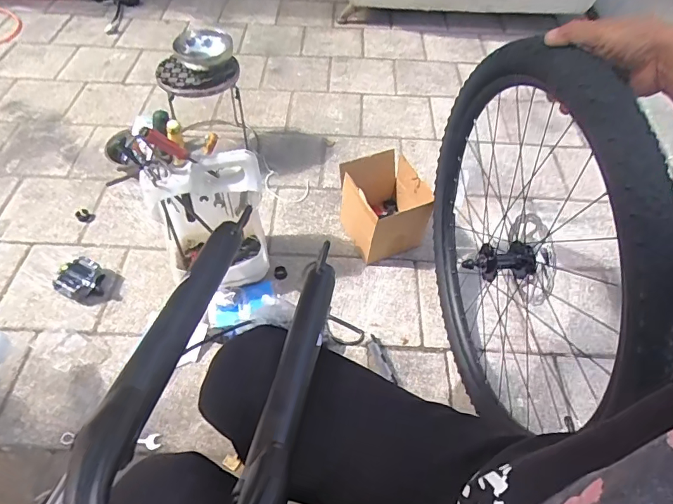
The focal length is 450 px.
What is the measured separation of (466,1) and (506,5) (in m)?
0.138

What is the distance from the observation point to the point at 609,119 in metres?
0.475

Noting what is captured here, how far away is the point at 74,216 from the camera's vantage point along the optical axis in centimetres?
119.4

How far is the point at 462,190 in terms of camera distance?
96.7 centimetres

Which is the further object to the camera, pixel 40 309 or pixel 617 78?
pixel 40 309

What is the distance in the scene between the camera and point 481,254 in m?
0.768

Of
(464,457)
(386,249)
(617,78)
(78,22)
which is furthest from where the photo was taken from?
(78,22)

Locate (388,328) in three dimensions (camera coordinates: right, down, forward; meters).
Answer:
(0.122, 0.182, 1.060)

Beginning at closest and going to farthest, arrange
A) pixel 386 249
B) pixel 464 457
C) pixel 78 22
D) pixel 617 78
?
1. pixel 464 457
2. pixel 617 78
3. pixel 386 249
4. pixel 78 22

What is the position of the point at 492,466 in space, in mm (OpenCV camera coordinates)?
(135, 187, 391)

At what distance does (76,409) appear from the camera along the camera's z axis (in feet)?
2.966

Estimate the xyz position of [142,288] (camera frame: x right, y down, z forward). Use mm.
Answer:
(-473, 89, 1097)

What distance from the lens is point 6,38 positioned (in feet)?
5.415

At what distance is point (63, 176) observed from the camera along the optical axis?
127.8 centimetres

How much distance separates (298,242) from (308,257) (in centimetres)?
5.2

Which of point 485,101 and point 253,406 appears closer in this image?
point 253,406

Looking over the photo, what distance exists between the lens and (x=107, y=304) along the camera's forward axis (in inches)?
41.67

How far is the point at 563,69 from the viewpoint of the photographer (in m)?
0.545

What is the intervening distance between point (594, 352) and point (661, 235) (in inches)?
28.51

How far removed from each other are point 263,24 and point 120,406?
1700 millimetres

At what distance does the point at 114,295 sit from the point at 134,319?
0.295ft

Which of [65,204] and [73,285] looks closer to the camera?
[73,285]

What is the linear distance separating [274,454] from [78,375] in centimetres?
77.5
